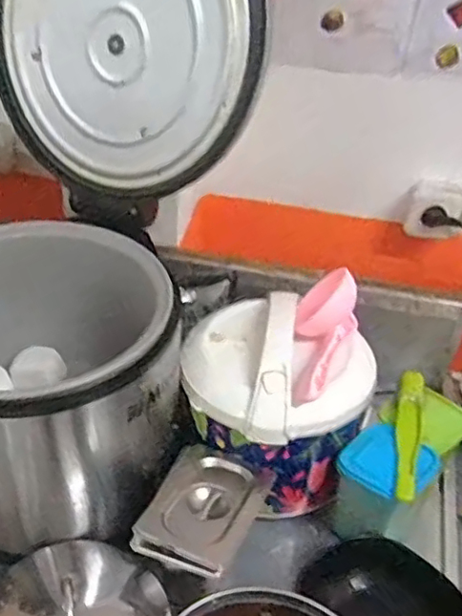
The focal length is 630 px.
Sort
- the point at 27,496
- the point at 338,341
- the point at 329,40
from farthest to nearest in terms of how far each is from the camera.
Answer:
1. the point at 329,40
2. the point at 338,341
3. the point at 27,496

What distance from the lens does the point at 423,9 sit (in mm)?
1043

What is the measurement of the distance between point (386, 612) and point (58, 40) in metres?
0.83

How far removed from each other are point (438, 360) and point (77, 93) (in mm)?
704

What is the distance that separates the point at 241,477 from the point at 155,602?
0.19 m

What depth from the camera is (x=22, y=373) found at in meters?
0.93

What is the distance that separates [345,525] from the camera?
892 mm

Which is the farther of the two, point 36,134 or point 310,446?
point 36,134

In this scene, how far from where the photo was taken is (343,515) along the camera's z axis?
89.2cm

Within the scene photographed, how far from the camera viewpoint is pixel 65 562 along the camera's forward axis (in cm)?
78.3

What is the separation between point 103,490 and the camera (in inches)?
30.88

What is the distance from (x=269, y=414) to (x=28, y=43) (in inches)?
22.30

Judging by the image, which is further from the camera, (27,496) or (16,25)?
(16,25)

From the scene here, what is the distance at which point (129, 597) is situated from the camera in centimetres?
71.7

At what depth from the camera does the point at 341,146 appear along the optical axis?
4.022 feet

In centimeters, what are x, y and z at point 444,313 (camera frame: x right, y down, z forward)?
(31.8, 2.0, 104.7)

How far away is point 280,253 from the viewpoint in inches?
50.92

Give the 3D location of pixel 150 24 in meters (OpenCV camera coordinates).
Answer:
(-0.101, -0.320, 0.801)

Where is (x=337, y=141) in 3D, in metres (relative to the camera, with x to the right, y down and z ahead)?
(0.174, -0.277, 1.224)

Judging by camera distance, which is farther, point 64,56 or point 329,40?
point 329,40

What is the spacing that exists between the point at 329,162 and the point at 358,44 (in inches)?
8.23

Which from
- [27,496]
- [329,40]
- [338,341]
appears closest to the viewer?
[27,496]

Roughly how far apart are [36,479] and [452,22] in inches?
34.44
